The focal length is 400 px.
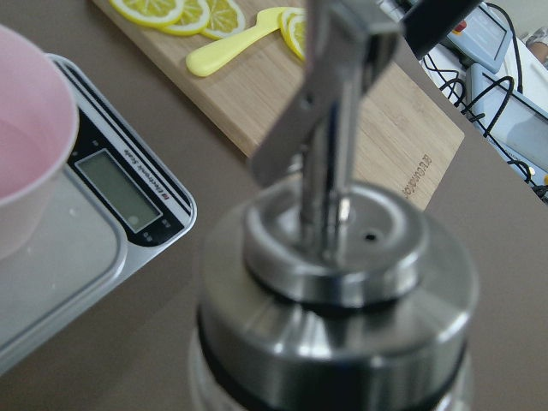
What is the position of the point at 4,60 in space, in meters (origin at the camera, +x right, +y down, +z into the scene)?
(-0.096, -0.051, 0.139)

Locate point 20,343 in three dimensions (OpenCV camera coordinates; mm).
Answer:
(-111, 61, 171)

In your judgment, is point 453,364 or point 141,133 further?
point 141,133

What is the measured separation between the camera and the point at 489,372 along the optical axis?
34.1 centimetres

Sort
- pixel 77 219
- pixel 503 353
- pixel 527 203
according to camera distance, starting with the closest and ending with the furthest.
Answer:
pixel 77 219 → pixel 503 353 → pixel 527 203

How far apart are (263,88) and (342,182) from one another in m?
0.24

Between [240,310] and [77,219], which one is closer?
[240,310]

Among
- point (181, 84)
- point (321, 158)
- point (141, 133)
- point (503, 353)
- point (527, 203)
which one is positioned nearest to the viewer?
point (321, 158)

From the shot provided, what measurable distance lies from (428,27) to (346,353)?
0.64m

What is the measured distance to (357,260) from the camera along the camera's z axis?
4.42 inches

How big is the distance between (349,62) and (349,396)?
8.7cm

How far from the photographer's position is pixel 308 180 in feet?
0.38

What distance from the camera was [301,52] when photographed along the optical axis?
1.185 ft

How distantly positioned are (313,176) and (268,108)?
0.22 m

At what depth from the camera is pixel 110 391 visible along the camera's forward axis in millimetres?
210

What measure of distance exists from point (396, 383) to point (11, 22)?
32.1 cm

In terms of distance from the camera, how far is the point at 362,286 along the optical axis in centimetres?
10.9

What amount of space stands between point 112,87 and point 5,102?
5.25 inches

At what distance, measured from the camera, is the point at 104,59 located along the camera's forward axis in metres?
0.29

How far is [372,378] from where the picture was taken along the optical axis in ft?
0.35

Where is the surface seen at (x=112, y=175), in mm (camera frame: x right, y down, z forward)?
(-97, -17, 237)

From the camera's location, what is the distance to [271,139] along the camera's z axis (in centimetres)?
11.8
